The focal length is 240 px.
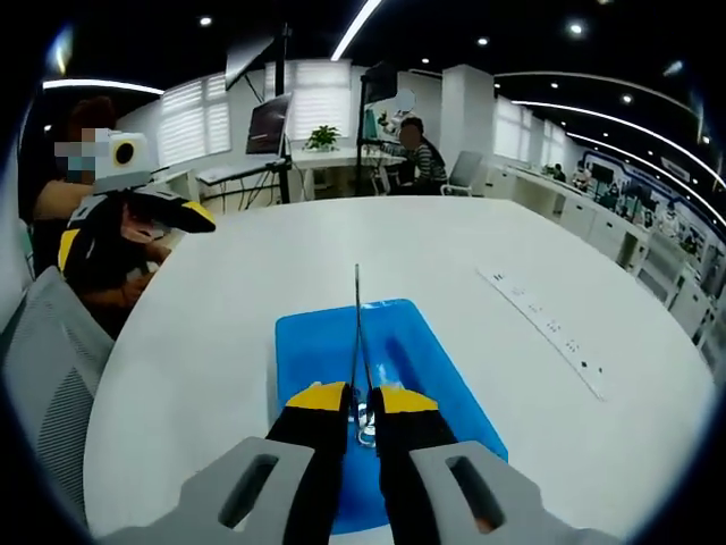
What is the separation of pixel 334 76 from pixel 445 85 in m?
1.893

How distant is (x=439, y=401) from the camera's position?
0.157 m

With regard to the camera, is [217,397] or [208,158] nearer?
[217,397]

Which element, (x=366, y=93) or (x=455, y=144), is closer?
(x=366, y=93)

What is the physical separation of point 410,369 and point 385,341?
0.039m

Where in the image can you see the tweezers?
(359, 323)

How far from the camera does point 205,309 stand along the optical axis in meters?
0.262

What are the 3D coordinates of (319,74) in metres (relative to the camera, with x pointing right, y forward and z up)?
(-0.757, 2.891, 3.374)

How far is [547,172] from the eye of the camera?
3551 mm

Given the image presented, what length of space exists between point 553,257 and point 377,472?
0.543 metres

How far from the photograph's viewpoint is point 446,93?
9.881ft

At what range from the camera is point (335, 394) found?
0.093 metres

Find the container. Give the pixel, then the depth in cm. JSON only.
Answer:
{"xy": [425, 352], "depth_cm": 18.0}

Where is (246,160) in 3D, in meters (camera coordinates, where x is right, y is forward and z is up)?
(-0.431, 0.726, 0.423)

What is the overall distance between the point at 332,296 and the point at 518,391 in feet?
0.779

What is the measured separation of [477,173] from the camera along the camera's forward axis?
1.816 meters

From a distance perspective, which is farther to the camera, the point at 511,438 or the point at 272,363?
the point at 272,363

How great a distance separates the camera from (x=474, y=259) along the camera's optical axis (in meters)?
0.391

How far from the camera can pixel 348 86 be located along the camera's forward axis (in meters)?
3.139
